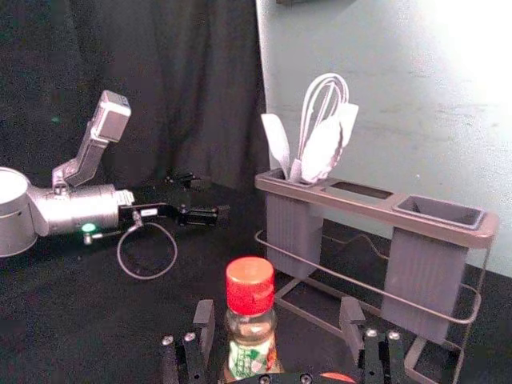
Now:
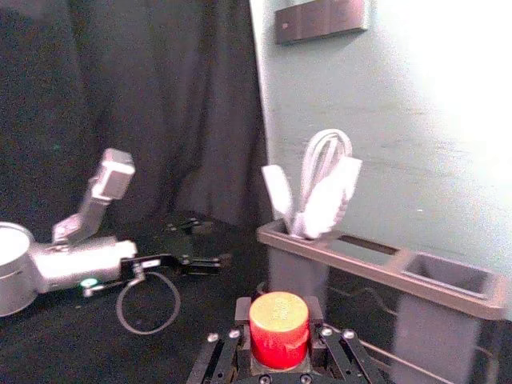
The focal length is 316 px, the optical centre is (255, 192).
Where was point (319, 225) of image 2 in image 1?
[316, 167]
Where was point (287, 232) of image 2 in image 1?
[284, 178]
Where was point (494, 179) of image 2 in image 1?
[491, 143]
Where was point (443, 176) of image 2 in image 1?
[442, 140]
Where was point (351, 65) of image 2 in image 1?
[354, 25]
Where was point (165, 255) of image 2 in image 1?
[163, 204]
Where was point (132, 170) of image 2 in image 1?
[129, 112]
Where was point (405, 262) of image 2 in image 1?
[398, 201]
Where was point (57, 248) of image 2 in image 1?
[55, 191]
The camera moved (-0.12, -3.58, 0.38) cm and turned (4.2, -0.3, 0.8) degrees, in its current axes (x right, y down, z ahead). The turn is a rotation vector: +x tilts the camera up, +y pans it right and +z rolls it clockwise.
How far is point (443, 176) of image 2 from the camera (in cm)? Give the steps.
Same point in image 1: (442, 140)
Lens distortion: small
Without the rotation = (442, 140) rotated by (-4.2, 0.3, -0.8) degrees = (442, 161)
Parallax in y = 161 − 176 = -15 px
Pixels from centre = 161 − 192 = -31 px
Depth = (focal length × move down − pixels from centre × move ahead) ÷ parallax = (316 × (-3.58) − (-31) × 0.38) ÷ (-15) = (-1131.28 − (-11.78)) ÷ (-15) = -1119.5 ÷ (-15) = 74.6 cm
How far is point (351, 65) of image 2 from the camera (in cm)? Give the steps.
Same point in image 1: (354, 25)
Lens distortion: small
Without the rotation = (354, 25) rotated by (-4.2, 0.3, -0.8) degrees = (350, 52)
Parallax in y = 52 − 65 = -13 px
Pixels from centre = 52 − 192 = -140 px
Depth = (focal length × move down − pixels from centre × move ahead) ÷ parallax = (316 × (-3.58) − (-140) × 0.38) ÷ (-13) = (-1131.28 − (-53.2)) ÷ (-13) = -1078.08 ÷ (-13) = 82.9 cm
